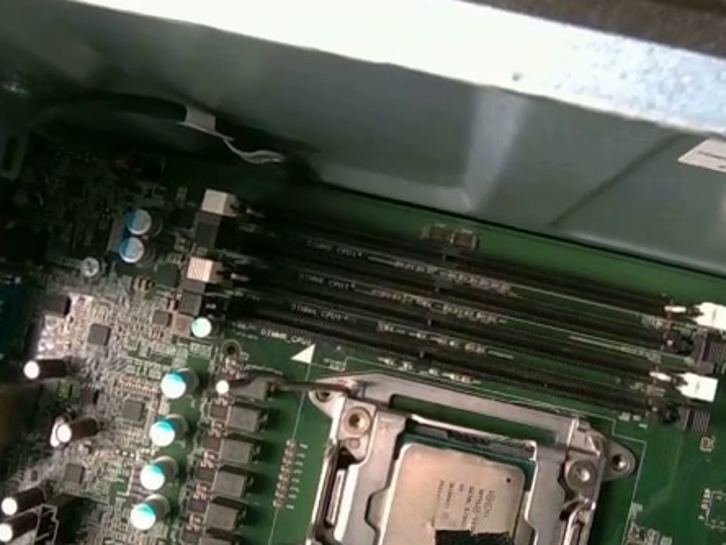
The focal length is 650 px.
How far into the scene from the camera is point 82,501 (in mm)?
212

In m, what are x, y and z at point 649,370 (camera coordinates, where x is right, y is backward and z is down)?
(0.087, -0.188, 0.030)

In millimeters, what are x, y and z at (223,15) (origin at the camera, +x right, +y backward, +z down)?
(-12, -57, -22)

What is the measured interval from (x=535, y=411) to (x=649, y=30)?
0.158 meters

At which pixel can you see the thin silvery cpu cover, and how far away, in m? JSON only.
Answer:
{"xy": [345, 496], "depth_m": 0.194}

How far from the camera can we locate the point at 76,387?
0.702 feet

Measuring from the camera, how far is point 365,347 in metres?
0.201

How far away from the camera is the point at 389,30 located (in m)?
0.055

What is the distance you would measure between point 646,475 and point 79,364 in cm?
18.2

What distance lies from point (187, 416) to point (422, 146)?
11.9 centimetres

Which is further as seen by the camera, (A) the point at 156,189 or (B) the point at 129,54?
(A) the point at 156,189

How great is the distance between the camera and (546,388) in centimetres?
19.3

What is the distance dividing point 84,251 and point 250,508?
0.098 m

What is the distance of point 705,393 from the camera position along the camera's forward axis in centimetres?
17.2

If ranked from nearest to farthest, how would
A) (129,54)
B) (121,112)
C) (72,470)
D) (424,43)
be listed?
(424,43) < (129,54) < (121,112) < (72,470)

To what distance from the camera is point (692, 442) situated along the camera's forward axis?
0.620 feet

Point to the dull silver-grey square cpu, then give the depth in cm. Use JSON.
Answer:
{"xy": [448, 499], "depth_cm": 18.9}

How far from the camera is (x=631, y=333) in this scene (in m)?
0.190

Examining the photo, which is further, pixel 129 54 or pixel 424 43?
pixel 129 54
